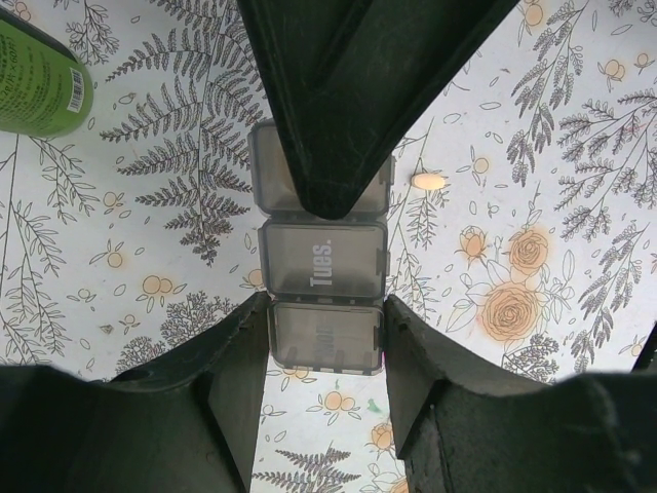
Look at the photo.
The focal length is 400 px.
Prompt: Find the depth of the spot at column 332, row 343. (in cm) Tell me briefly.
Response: Its depth is about 13.5 centimeters.

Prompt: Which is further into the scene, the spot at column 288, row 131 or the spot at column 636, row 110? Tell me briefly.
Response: The spot at column 636, row 110 is further.

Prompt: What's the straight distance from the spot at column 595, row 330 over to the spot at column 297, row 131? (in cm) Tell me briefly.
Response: It comes to 27.5 centimeters.

